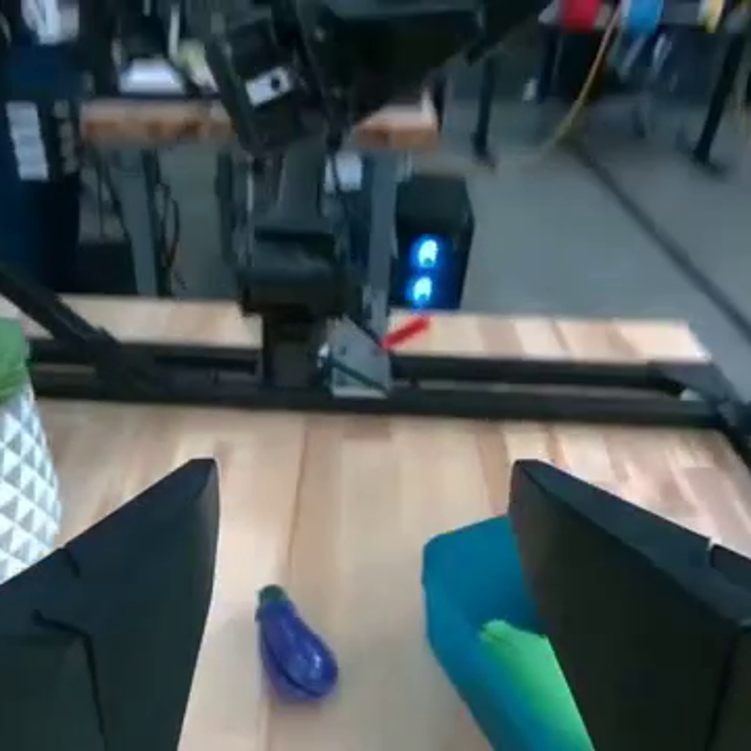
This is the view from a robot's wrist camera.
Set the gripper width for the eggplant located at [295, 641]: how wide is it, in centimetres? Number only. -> 3.2
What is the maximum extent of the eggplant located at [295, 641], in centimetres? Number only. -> 5.9
